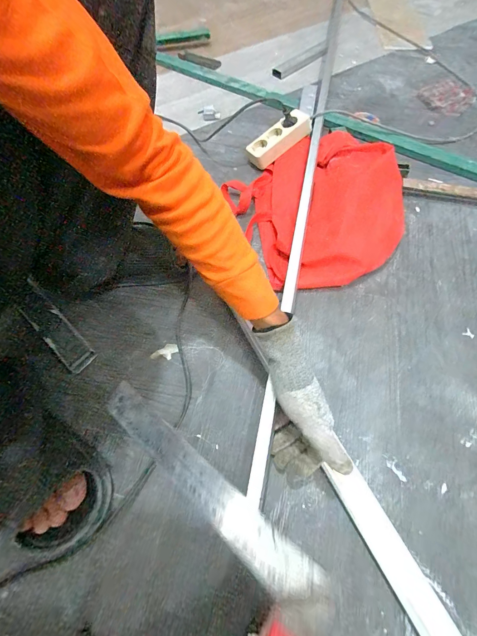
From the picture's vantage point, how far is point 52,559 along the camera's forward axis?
1.340 ft

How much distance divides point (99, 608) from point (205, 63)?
4.040 feet

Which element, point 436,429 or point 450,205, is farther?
point 450,205

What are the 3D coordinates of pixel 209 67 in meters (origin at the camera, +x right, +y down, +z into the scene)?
(-0.093, -0.798, 0.812)

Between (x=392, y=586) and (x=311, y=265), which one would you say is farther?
(x=311, y=265)

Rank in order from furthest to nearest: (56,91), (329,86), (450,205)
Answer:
(329,86)
(450,205)
(56,91)

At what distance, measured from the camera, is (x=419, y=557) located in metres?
0.396

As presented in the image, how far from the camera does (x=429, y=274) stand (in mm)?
512

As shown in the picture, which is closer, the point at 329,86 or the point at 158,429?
the point at 158,429

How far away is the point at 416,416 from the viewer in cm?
44.7

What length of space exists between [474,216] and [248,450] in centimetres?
62.4

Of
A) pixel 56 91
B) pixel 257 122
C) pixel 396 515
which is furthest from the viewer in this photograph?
pixel 257 122

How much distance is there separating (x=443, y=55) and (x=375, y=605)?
54.30 inches

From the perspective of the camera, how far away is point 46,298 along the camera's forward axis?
50.2cm

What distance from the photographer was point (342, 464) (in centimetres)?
31.8

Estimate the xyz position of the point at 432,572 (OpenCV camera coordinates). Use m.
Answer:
(0.236, 0.300, 0.389)

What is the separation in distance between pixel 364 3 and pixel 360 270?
140.3 centimetres

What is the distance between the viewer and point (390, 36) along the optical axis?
0.877m

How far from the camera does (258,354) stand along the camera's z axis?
1.621 ft

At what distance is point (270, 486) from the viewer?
0.430 metres

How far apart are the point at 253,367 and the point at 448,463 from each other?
301mm

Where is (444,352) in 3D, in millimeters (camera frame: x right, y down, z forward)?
(339, 52, 473)
